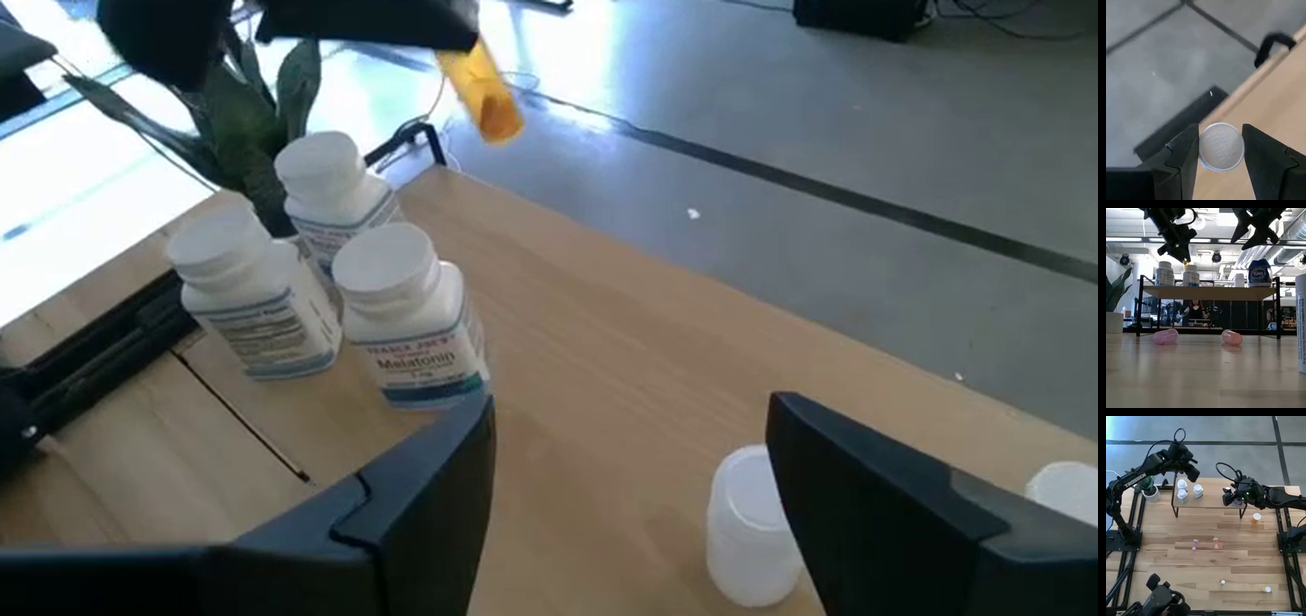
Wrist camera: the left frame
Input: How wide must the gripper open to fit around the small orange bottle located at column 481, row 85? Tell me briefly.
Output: About 2.1 centimeters across.
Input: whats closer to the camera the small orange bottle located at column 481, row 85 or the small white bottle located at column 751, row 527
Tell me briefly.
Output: The small white bottle, I think.
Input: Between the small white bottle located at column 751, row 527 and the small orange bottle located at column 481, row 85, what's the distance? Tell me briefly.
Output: Roughly 21.3 centimeters in a straight line.
